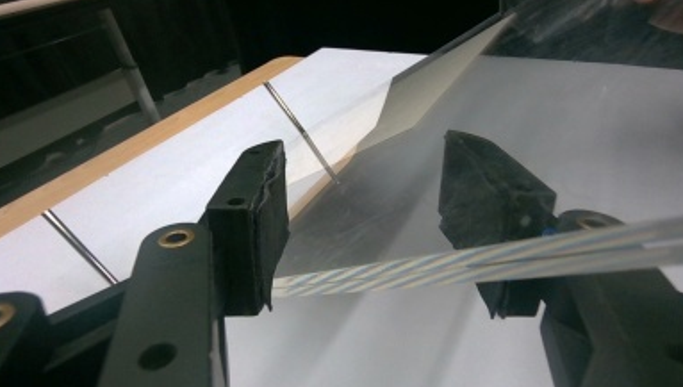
sensor-to-spot at pixel 47,43 distance (inches) ... 69.7
viewer distance to the spot at pixel 534,222 (inches) ... 3.1
measured depth of the spot at pixel 205,370 (inches) ... 2.0
